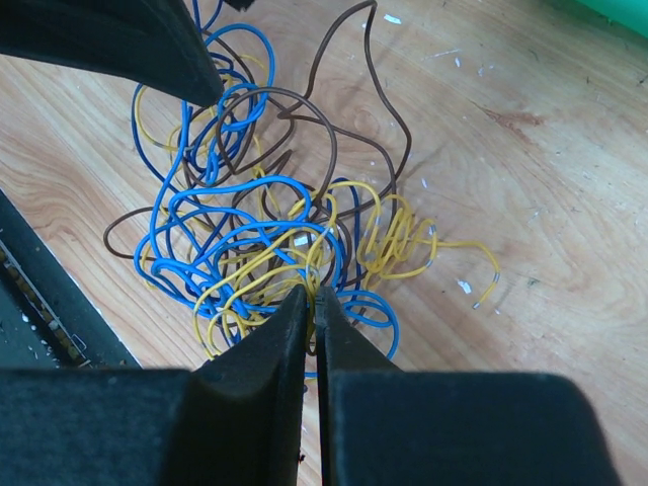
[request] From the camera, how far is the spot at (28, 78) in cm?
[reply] 27.9 centimetres
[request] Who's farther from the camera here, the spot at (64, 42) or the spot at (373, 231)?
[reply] The spot at (373, 231)
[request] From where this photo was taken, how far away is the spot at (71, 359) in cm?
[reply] 25.3 centimetres
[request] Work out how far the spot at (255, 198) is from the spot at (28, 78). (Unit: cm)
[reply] 18.9 centimetres
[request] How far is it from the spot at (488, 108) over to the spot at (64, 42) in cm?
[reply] 15.3 centimetres
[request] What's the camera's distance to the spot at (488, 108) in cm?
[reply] 18.0 centimetres
